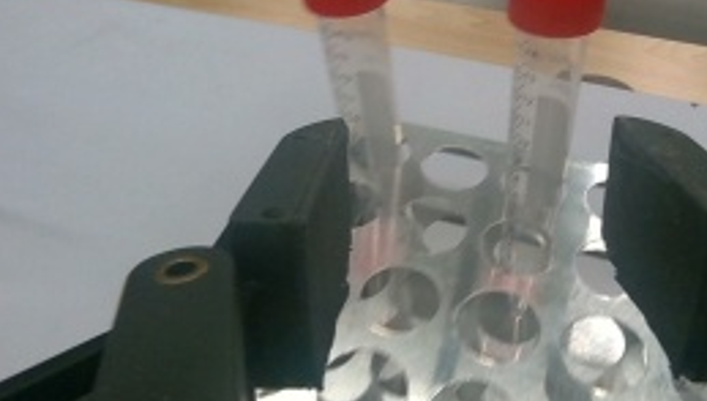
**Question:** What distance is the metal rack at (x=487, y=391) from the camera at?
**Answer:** 12.0 centimeters

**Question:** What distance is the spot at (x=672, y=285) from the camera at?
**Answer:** 7.6 centimeters

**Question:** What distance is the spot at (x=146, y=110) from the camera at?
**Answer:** 32.3 centimeters

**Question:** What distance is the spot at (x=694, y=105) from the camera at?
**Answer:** 29.5 centimeters

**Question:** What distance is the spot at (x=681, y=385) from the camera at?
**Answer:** 11.6 centimeters

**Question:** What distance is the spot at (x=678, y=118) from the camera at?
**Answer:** 28.8 centimeters

